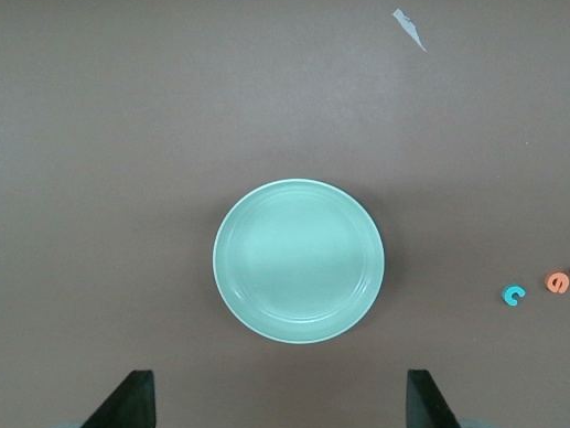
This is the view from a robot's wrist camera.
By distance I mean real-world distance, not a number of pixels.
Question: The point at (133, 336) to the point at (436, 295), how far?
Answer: 15.1 inches

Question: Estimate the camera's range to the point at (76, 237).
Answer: 21.1 inches

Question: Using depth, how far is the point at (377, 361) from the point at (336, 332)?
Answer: 3.1 inches

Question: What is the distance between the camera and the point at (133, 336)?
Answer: 21.8 inches

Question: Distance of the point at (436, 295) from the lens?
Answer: 20.1 inches

